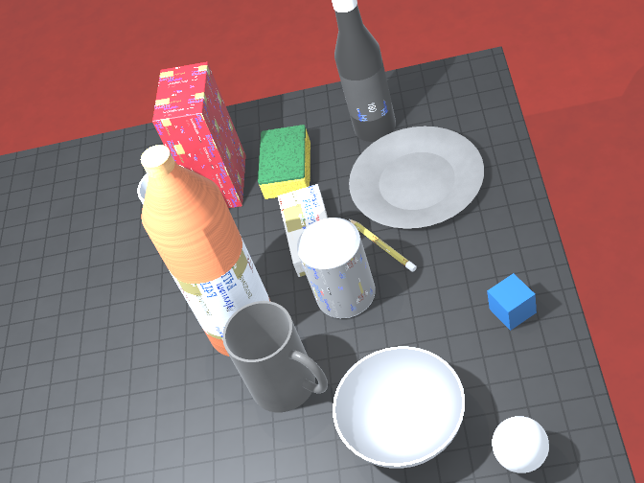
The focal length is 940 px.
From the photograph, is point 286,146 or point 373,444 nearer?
point 373,444

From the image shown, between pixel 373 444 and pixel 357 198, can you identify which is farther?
pixel 357 198

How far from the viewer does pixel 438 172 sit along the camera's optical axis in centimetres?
123.9

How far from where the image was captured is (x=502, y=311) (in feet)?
3.478

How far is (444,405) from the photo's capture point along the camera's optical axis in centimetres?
102.0

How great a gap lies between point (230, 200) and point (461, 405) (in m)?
0.459

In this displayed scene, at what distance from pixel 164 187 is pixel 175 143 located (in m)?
0.267

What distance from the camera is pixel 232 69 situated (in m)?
2.914

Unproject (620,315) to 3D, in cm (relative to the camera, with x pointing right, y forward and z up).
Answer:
(66.6, 209.5, -16.6)

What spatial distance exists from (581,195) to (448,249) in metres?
1.263

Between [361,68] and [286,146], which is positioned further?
[286,146]

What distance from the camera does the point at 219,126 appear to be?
4.008 ft

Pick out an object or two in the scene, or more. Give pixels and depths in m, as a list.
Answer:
- plate [416, 177]: 1.241 m
- box [200, 128]: 1.166 m
- bottle [362, 75]: 1.209 m
- mug [275, 372]: 1.007 m

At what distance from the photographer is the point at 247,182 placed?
1.308m

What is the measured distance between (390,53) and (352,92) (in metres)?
1.614

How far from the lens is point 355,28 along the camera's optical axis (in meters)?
1.170

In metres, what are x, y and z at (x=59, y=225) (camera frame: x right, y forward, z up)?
(-0.374, 1.336, 0.023)

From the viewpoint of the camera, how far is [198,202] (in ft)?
3.111
